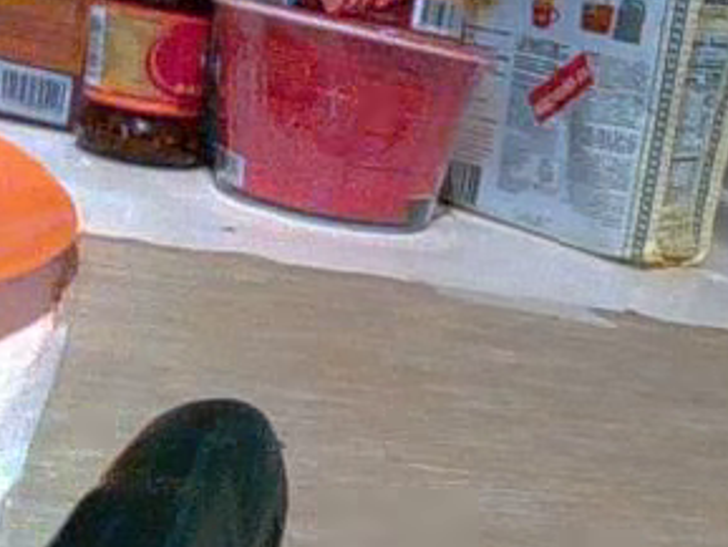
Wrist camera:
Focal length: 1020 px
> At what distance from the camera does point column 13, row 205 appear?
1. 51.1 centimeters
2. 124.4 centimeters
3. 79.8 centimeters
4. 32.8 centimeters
4
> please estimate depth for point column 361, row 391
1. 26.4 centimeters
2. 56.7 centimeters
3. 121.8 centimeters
1
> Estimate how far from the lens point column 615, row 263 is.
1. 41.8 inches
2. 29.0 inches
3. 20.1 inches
3
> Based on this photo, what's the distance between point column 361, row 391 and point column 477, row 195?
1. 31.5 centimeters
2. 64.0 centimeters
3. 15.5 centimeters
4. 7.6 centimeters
1
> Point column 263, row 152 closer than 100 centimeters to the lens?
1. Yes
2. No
1
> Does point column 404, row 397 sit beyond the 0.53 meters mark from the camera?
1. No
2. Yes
1
